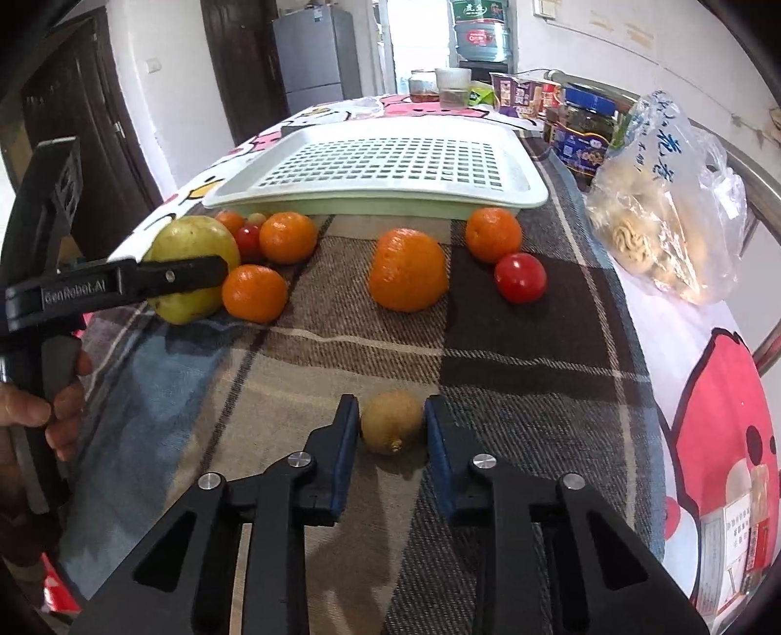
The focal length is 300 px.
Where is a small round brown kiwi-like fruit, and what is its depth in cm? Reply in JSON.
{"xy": [391, 419], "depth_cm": 10.7}
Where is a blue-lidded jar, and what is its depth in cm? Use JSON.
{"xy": [584, 129], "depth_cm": 21.9}
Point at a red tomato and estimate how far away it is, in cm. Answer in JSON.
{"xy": [519, 274], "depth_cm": 15.2}
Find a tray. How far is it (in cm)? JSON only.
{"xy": [457, 166], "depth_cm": 27.9}
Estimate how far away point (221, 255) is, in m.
0.158
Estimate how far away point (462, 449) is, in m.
0.086
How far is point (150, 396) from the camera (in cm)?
14.2
